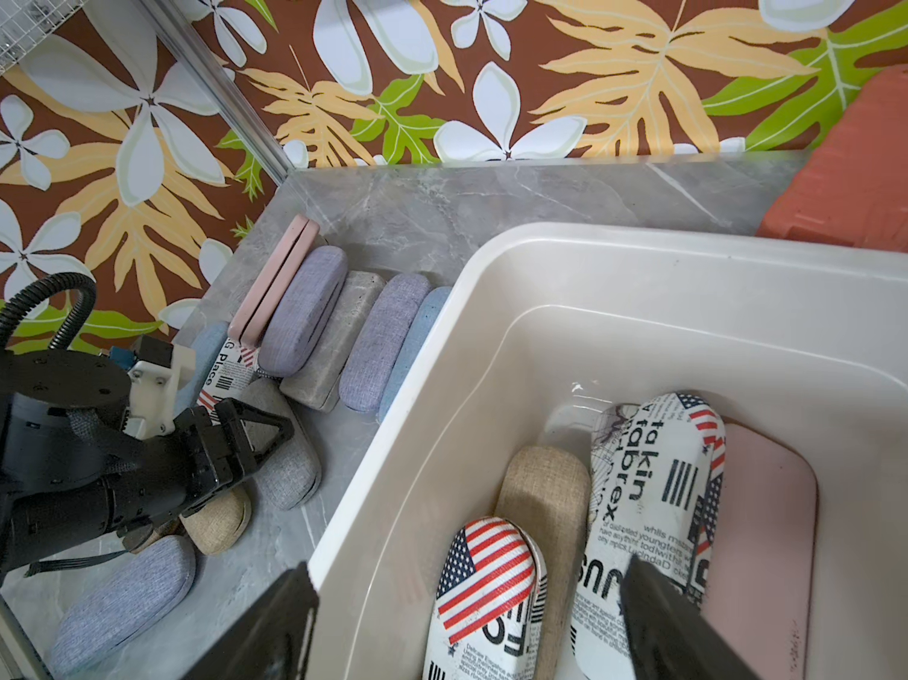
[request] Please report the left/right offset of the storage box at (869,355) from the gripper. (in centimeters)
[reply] 18.2 centimeters to the right
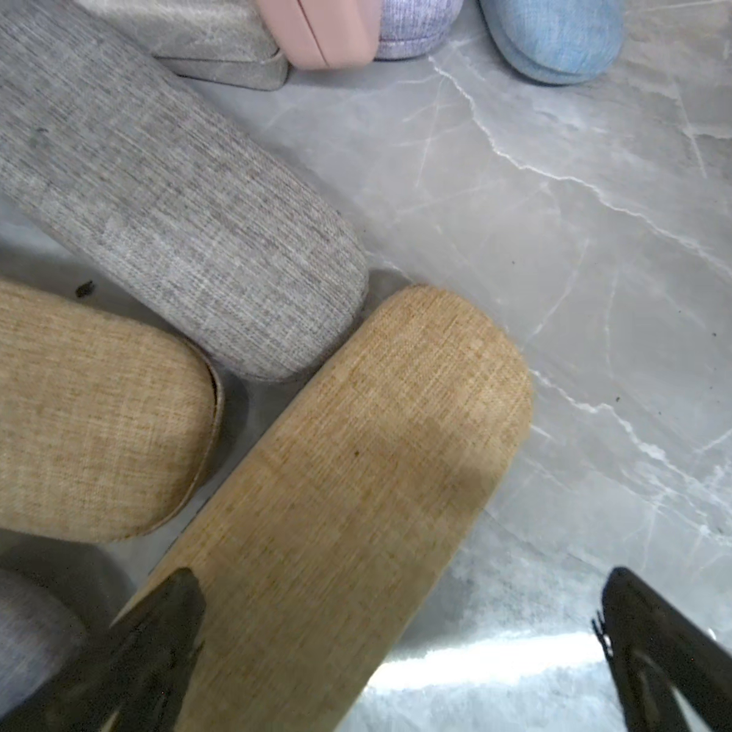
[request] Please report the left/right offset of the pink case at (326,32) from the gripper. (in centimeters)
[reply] 2.1 centimeters to the left
